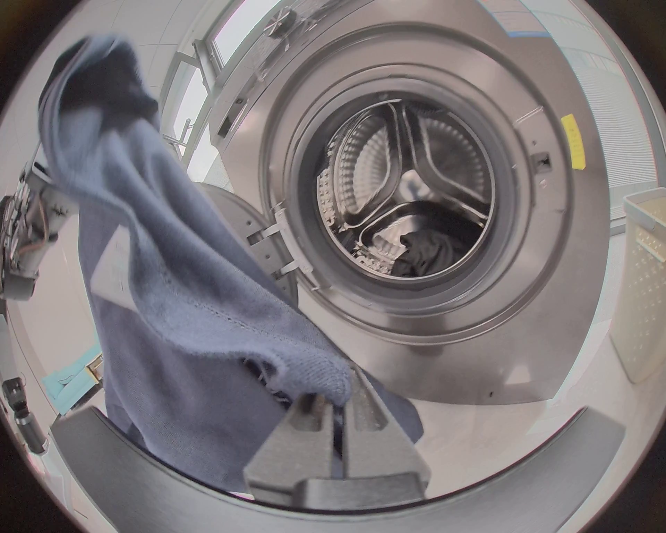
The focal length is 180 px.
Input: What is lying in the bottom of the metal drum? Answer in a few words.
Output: Dark fabric
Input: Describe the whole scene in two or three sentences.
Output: A gripper holds a blue garment in front of an open, silver front-loading washing machine with dark fabric inside its drum. A pale perforated basket stands at the right, and part of a robot arm is visible at the left. The view is round and distorted, as if through a fisheye lens.
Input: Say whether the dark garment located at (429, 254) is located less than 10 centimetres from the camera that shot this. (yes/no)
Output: no
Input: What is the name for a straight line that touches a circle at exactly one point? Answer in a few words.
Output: A tangent
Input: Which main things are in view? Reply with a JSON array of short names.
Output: ["washing machine", "blue garment", "dark fabric", "gripper", "robot arm", "pale perforated basket", "yellow sticker", "window"]
